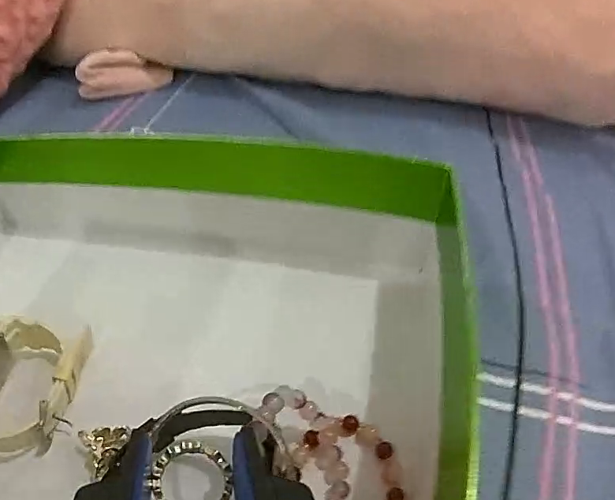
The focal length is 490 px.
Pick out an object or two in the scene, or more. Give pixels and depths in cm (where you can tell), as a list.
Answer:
- dark cable (519, 359)
- silver toothed ring (192, 482)
- cream bracelet (15, 360)
- green box (460, 289): 17.4 cm

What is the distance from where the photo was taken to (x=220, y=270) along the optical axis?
0.862 feet

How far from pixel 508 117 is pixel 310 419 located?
347 mm

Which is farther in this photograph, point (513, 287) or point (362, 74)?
point (362, 74)

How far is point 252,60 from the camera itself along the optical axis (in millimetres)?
394

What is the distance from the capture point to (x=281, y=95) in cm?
40.2

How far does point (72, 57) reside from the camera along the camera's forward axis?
430mm

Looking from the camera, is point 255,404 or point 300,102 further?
point 300,102

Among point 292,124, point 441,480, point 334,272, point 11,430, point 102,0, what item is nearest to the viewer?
point 441,480

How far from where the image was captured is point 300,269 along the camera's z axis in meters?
0.265

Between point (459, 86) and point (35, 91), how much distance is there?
1.345 feet

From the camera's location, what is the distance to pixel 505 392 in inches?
8.62

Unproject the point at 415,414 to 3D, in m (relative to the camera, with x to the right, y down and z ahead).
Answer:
(0.050, 0.071, 0.205)

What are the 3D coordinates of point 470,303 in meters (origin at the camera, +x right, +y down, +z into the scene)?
(0.057, 0.017, 0.162)

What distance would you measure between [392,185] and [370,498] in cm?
14.0

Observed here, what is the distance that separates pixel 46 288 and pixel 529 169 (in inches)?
13.99

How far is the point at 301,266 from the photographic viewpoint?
26.5 cm

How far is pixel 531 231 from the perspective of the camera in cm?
30.4
